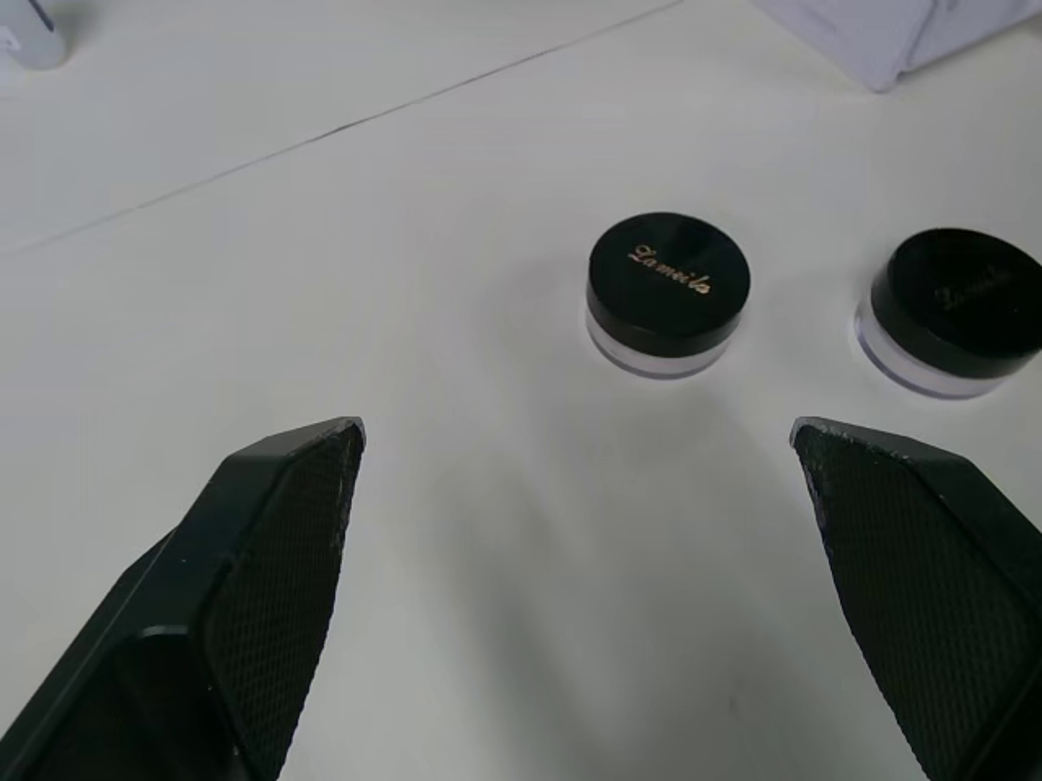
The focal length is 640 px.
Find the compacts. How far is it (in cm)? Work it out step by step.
Pixel: (668, 293)
Endpoints: (590, 260), (740, 310)
Span in the image = √((740 − 590)² + (310 − 260)²) = 158 px
Actual span ≈ 5.0 cm
Depth = focal length × actual span ÷ span in the image = 640 × 5.0 ÷ 158 = 20.3 cm
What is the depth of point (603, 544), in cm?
18.6
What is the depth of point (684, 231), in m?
0.215
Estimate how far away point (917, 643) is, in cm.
7.1
